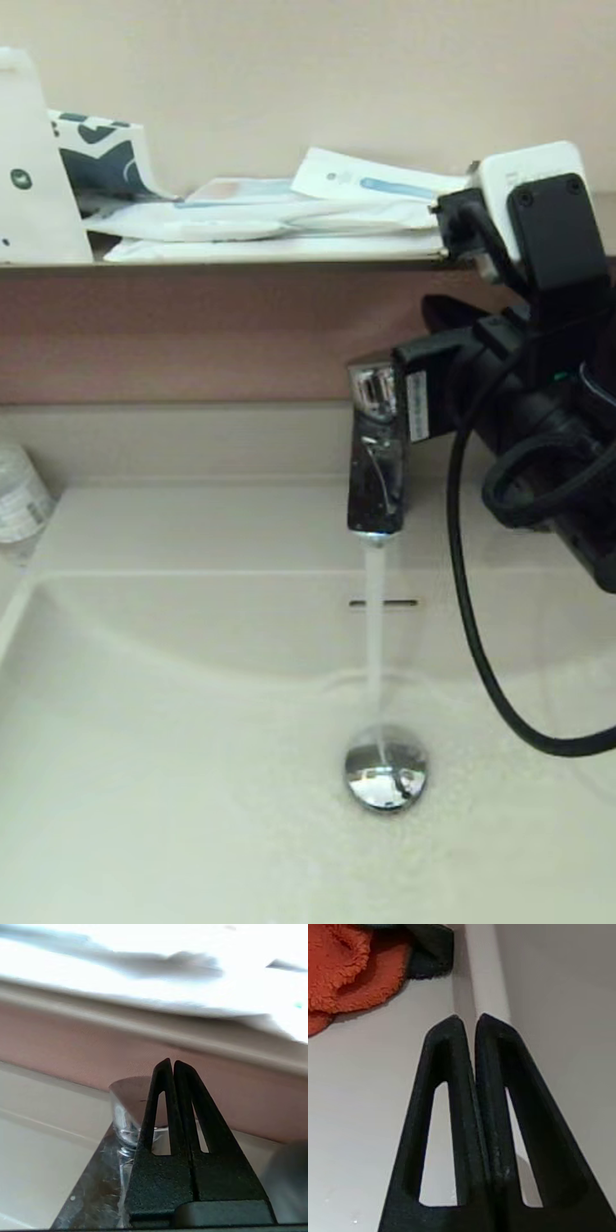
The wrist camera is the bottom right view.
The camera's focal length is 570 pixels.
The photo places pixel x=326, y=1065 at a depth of 0.316 meters.
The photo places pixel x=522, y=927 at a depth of 0.405 meters.
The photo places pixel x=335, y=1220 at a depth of 0.264 meters.
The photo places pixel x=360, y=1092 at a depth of 0.306 meters.
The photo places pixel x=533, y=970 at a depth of 0.391 meters.
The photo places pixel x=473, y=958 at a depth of 0.292 meters.
